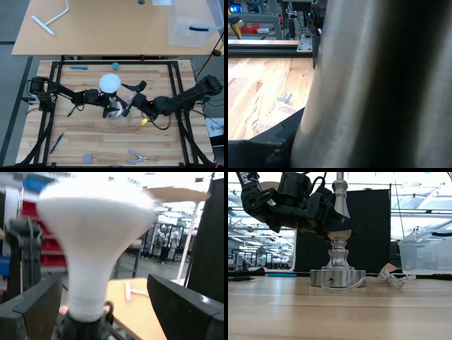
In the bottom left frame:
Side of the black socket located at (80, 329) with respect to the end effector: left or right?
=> left
